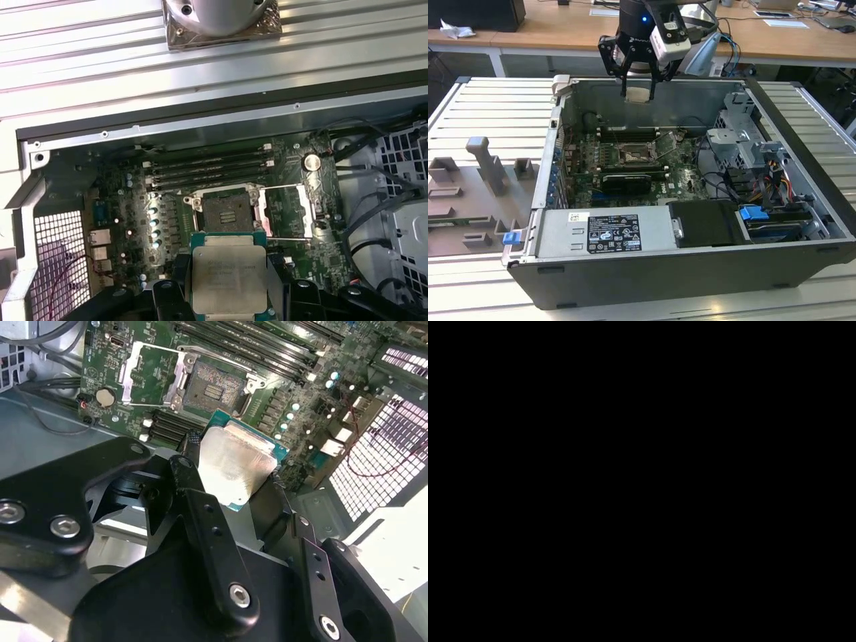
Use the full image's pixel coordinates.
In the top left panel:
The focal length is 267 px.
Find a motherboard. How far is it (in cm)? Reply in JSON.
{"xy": [120, 221], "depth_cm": 33.0}
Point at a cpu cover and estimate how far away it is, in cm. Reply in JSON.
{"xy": [287, 210], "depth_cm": 32.8}
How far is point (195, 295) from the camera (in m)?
0.150
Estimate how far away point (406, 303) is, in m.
0.328
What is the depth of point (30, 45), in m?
0.374
